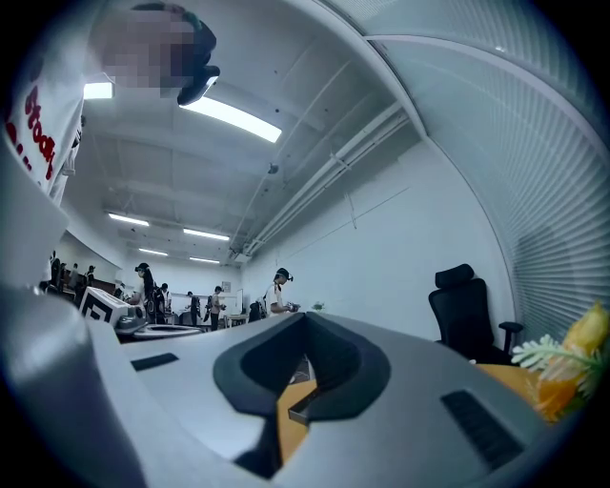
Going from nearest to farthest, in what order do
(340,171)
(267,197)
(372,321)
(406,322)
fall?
(406,322)
(372,321)
(340,171)
(267,197)

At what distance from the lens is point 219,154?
224.3cm

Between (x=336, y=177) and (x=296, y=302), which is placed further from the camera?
(x=296, y=302)

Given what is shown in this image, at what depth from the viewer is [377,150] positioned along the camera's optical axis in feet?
5.938

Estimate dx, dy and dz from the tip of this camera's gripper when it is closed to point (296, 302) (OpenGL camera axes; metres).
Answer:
(-0.168, -1.159, -2.564)

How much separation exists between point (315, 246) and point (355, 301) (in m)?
1.187

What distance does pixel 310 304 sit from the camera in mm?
2363

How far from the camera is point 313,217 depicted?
2.788 metres

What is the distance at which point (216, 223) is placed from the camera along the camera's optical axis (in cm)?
401.0

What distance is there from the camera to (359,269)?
1.757m

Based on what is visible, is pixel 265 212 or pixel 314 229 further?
pixel 265 212

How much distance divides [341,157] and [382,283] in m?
1.616

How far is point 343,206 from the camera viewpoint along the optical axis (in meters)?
2.202

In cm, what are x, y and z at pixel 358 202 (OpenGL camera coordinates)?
(76.5, 55.2, -196.7)

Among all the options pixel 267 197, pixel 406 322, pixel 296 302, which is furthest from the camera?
pixel 267 197

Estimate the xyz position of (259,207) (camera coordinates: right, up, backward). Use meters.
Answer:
(-1.255, 0.910, -3.751)

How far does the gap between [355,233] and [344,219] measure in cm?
32.4

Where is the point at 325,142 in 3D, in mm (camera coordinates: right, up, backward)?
(347, 1737, -2239)

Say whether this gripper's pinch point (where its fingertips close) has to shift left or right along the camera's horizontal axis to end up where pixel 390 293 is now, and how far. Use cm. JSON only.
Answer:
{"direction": "right", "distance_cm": 92.1}

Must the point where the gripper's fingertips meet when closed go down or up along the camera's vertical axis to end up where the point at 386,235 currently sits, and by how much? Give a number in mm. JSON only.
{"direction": "up", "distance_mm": 109}

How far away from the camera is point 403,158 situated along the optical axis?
1.457 metres

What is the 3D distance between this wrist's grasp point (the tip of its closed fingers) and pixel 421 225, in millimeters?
1650

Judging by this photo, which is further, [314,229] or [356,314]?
[314,229]

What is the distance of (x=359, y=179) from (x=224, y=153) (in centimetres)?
247.1

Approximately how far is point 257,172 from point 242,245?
3.050 m

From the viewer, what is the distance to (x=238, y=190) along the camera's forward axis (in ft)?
10.147

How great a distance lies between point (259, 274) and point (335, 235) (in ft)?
10.675
